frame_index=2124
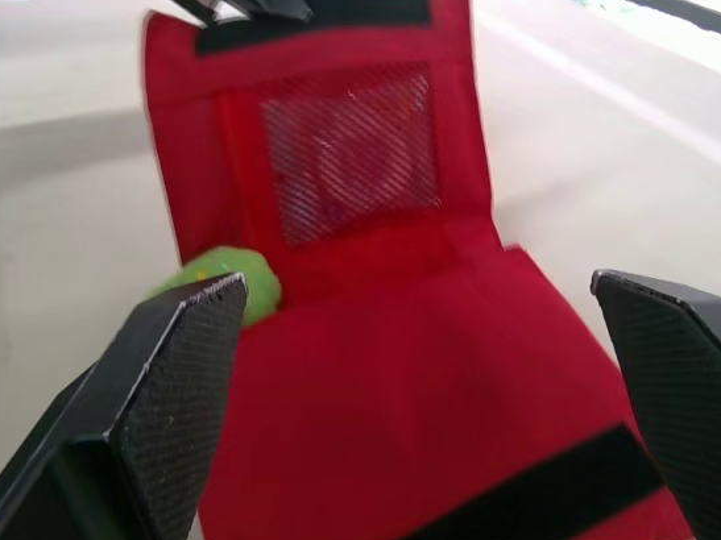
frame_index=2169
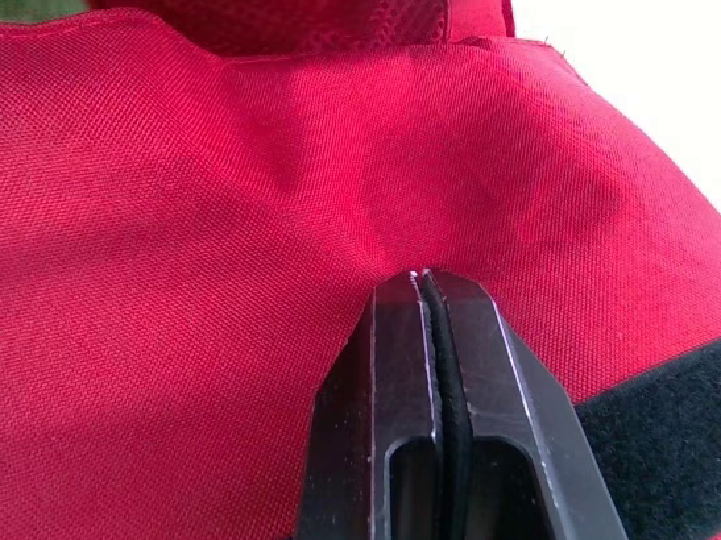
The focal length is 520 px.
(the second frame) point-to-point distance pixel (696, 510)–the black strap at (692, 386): 1.9 centimeters.
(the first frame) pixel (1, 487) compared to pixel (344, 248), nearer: Pixel (1, 487).
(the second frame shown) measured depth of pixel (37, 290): 8.8 centimeters.
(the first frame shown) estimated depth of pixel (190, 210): 26.7 centimeters.
